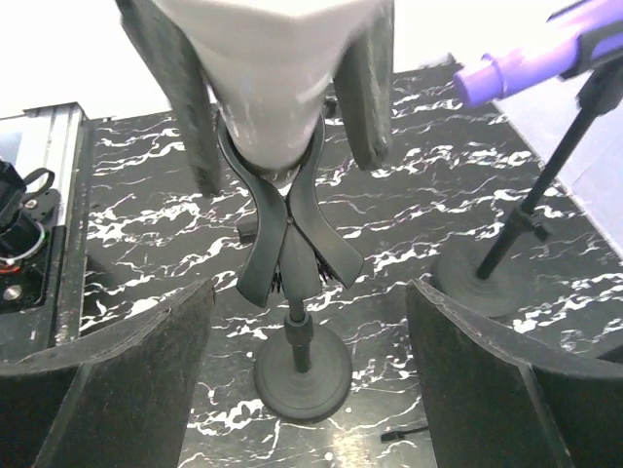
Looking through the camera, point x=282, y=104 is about 3.4 inches away.
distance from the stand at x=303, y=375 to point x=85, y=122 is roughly 24.0 inches
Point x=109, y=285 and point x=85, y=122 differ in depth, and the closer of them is point x=109, y=285.
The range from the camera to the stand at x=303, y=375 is 16.8 inches.
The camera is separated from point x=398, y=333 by 17.8 inches.
